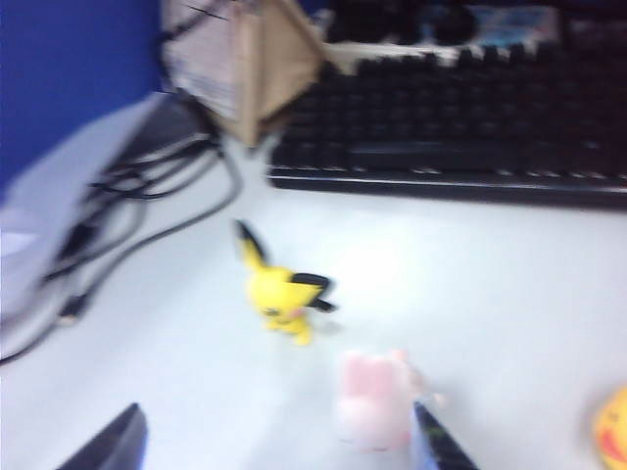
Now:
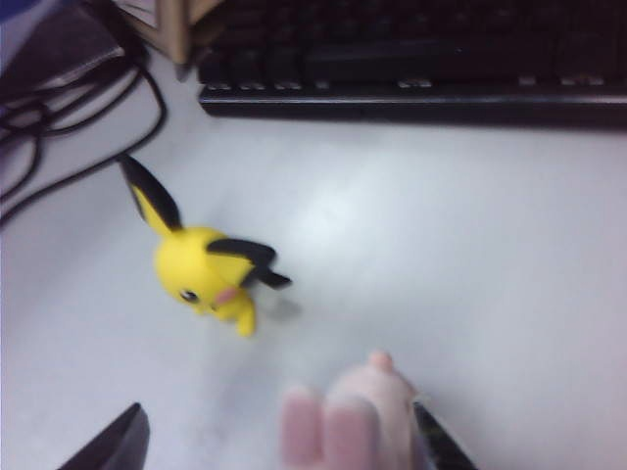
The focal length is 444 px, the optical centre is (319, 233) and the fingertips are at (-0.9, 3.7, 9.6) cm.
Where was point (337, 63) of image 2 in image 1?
[370, 155]
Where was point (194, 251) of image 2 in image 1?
[277, 281]
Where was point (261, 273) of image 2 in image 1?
[318, 299]
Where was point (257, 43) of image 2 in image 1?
[313, 138]
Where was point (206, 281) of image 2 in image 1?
[284, 302]
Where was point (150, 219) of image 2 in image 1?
[245, 261]
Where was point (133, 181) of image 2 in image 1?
[235, 233]
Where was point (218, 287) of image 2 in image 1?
[293, 306]
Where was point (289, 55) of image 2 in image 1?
[335, 148]
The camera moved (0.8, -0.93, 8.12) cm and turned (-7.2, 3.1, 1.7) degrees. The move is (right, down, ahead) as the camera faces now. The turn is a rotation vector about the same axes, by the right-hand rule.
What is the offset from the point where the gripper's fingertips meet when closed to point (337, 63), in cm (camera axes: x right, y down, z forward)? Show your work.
Same point in image 1: (370, 155)
Lens distortion: small
Without the rotation = (370, 155) rotated by (7.2, -3.1, -1.7) degrees = (344, 95)
Disparity in y = 95 - 63 = 32 px
Pixels from centre = 95 - 233 = -138 px
Depth = (focal length · move down - pixels from centre · move ahead) / disparity = (444 · (-0.93) - (-138) · 8.12) / 32 = (-412.92 - (-1120.56)) / 32 = 707.64 / 32 = 22.1 cm
Right of the camera = (x - centre x) · depth / focal length = (337 - 319) · 22.1 / 444 = 0.9 cm
Down from the camera = (y - centre y) · depth / focal length = (63 - 233) · 22.1 / 444 = -8.5 cm
From the fingertips = (right, down, depth) - fingertips = (0.9, -8.5, 22.1) - (-0.9, 3.7, 9.6) = (1.8, -12.2, 12.5) cm
Between the fingers? no
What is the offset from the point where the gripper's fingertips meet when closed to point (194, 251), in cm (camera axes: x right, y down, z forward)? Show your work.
Same point in image 1: (277, 281)
Lens distortion: small
Without the rotation = (277, 281) rotated by (7.2, -3.1, -1.7) degrees = (254, 227)
Disparity in x = 254 - 194 = 60 px
Pixels from centre = 254 - 319 = -65 px
Depth = (focal length · move right - pixels from centre · move ahead) / disparity = (444 · 0.8 - (-65) · 8.12) / 60 = (355.2 - (-527.8)) / 60 = 883 / 60 = 14.7 cm
Right of the camera = (x - centre x) · depth / focal length = (194 - 319) · 14.7 / 444 = -4.1 cm
Down from the camera = (y - centre y) · depth / focal length = (251 - 233) · 14.7 / 444 = 0.6 cm
From the fingertips = (right, down, depth) - fingertips = (-4.1, 0.6, 14.7) - (-0.9, 3.7, 9.6) = (-3.2, -3.1, 5.1) cm
Between the fingers? no
